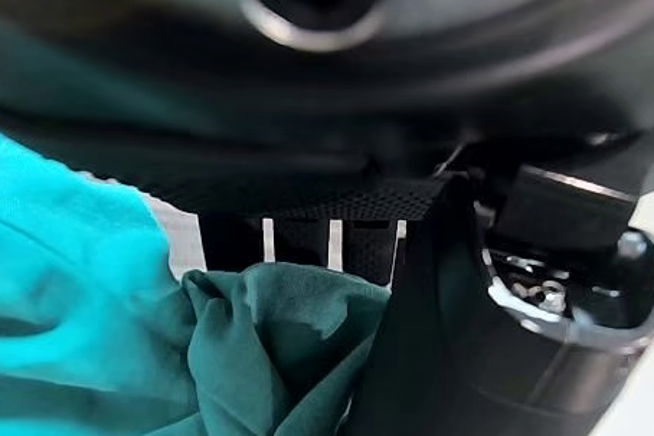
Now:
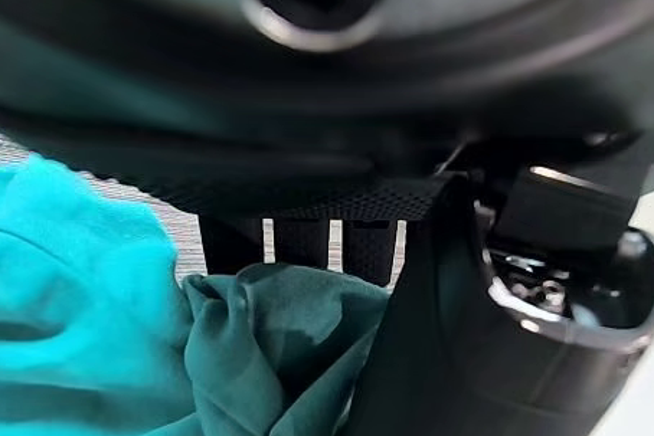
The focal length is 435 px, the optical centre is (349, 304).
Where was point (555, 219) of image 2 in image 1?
on the gripper
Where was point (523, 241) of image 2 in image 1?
on the gripper
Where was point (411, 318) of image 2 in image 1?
on the gripper
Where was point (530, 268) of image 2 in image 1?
on the gripper
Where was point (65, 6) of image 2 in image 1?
on the gripper
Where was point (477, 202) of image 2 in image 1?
on the gripper
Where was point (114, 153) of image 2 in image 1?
on the gripper
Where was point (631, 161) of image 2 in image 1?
on the gripper
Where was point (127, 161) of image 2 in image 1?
on the gripper
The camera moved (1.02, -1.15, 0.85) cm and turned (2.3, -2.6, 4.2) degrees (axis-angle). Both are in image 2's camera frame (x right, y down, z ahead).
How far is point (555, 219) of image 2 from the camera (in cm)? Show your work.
In image 1: it moves with the camera, so can't triangulate
Depth ≈ 6.5 cm
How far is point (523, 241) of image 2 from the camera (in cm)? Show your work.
In image 1: it moves with the camera, so can't triangulate
Depth ≈ 6.8 cm
